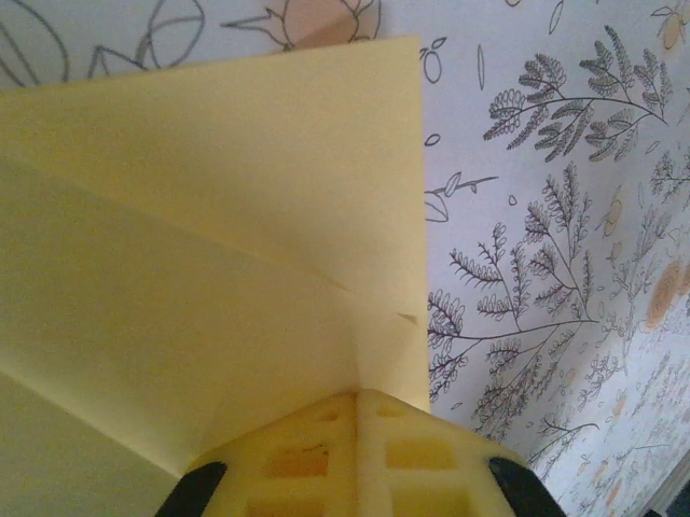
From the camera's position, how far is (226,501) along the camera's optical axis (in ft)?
0.179

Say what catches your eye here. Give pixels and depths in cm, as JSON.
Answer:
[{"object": "sheet", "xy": [217, 248], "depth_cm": 6.3}]

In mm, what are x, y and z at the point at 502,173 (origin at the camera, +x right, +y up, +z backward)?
(38, 21, -103)

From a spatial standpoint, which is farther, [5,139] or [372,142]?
[372,142]

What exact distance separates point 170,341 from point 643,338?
0.811 feet

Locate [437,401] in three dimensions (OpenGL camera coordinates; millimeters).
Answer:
(24, -39, -115)

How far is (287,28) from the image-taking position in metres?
0.061

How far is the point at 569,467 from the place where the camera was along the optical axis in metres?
0.211

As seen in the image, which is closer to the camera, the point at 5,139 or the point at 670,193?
the point at 5,139

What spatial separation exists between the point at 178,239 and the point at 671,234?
0.229 m

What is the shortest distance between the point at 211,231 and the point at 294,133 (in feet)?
0.065

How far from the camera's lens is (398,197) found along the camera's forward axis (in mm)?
82

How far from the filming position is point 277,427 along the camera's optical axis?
0.245 feet

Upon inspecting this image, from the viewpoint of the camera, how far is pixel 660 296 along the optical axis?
221 mm

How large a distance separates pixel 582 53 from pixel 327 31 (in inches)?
3.18

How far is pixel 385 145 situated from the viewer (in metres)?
0.076

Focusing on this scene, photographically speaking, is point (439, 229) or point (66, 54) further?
point (439, 229)

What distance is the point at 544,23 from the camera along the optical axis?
0.096 m
